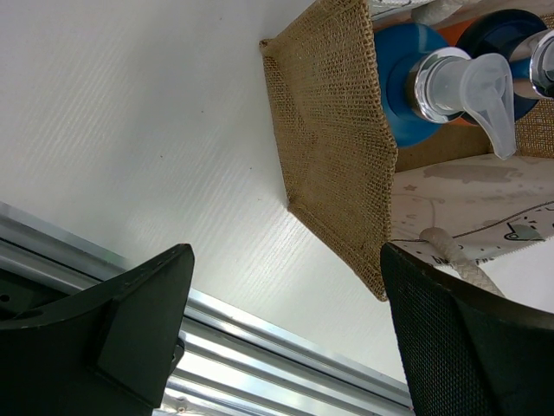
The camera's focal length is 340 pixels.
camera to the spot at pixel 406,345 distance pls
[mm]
116 millimeters
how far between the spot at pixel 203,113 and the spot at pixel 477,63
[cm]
20.0 centimeters
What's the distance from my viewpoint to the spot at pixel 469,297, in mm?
85 millimeters
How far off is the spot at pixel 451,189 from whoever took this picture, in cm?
24.9 centimeters
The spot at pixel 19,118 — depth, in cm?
23.5 centimeters
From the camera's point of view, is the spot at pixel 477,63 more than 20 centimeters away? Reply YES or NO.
NO
